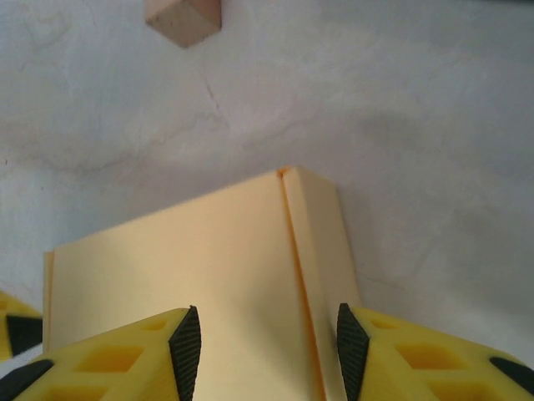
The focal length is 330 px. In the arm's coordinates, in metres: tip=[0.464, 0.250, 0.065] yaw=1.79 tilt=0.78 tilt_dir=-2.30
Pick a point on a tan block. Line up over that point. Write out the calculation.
Tan block: pixel (183, 17)
Going straight down, the gripper lands at: (329, 301)
Gap right in the picture ~ -0.066 m
Gap up in the picture ~ 0.143 m
Picture right, in the arm's axes = (cos(yaw), sin(yaw)) = (cos(1.79), sin(1.79)) = (-0.217, 0.976)
Picture up, in the arm's axes = (-sin(yaw), cos(yaw)) = (-0.976, -0.217)
Move = gap right * picture right + gap up * picture up = -0.066 * (-0.217, 0.976) + 0.143 * (-0.976, -0.217) = (-0.125, -0.095) m
New position = tip + move = (0.464, 0.250) + (-0.125, -0.095) = (0.339, 0.155) m
Distance to move = sqrt((-0.125)**2 + (-0.095)**2) = 0.157 m
Lined up to begin with (within 0.02 m)? 0.157 >= 0.02, so no
